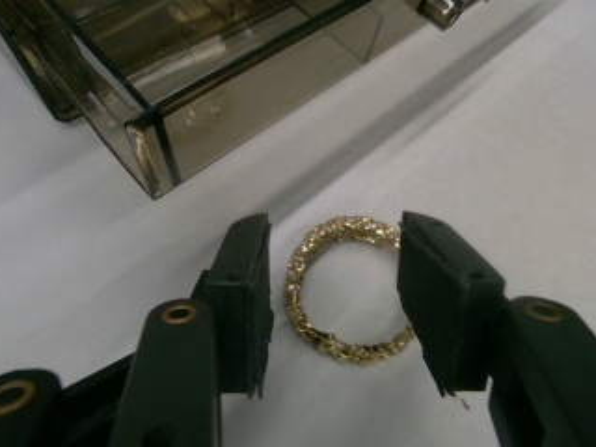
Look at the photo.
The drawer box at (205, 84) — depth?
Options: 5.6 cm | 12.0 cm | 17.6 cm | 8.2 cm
8.2 cm
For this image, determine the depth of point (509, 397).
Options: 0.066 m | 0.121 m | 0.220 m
0.066 m
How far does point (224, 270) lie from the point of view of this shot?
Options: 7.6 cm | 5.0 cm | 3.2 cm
7.6 cm
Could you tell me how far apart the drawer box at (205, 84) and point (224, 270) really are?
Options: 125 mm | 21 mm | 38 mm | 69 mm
38 mm
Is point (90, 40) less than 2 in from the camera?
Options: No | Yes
No
